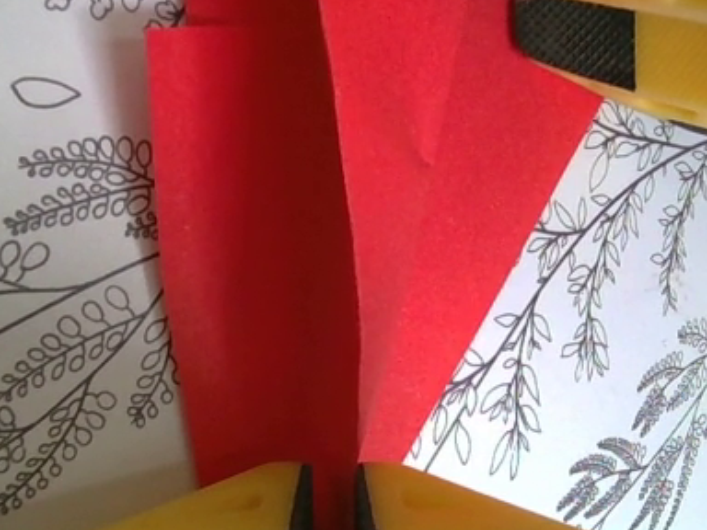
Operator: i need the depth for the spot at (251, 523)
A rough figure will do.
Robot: about 7 centimeters
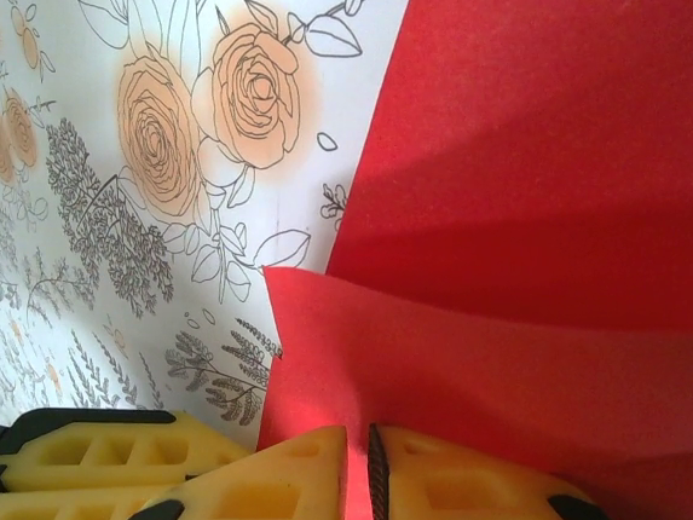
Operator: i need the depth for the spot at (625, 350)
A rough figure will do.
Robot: about 5 centimeters
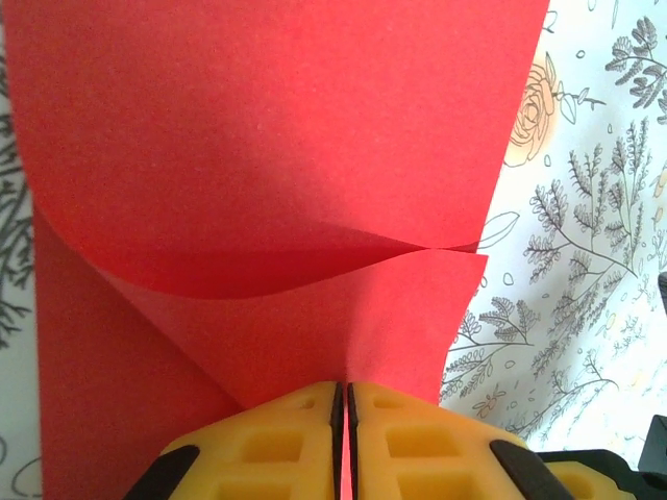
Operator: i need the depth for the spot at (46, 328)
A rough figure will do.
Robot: about 6 centimeters
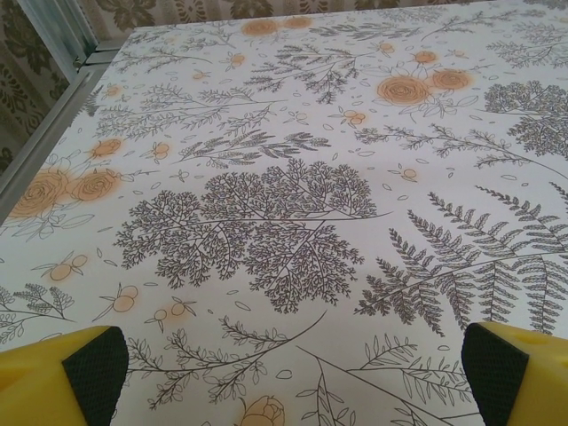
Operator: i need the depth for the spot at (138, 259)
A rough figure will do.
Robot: about 20 centimeters
